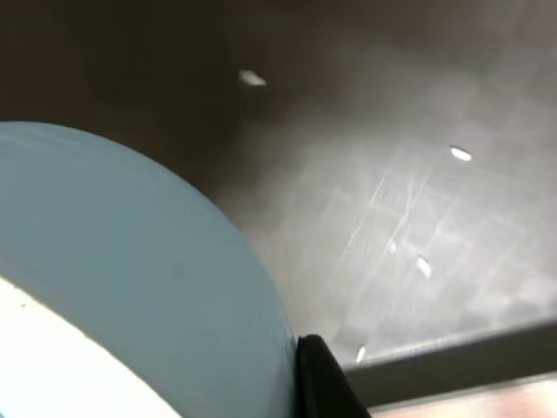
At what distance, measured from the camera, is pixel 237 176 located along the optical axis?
0.488 feet

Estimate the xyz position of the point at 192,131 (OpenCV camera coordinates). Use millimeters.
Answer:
(-28, -25, 144)

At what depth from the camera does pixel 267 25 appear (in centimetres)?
12.6

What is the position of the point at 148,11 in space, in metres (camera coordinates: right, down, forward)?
(-0.039, -0.059, 0.130)

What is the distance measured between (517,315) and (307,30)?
121mm

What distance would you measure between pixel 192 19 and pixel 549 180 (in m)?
0.12

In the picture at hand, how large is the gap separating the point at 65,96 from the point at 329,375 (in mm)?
126

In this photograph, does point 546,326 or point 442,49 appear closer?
point 442,49

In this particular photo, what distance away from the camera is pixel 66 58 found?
141 millimetres

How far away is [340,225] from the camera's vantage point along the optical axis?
0.15 m

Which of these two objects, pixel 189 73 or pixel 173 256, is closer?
pixel 173 256

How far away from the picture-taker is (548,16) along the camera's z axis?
0.11 meters

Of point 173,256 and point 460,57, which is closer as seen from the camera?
point 173,256

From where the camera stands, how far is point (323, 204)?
0.486 feet

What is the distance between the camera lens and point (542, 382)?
16.0 cm

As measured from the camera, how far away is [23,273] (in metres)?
0.05

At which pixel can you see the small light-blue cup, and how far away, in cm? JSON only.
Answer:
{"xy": [84, 254], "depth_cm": 5.7}

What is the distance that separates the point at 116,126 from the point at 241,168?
0.145ft
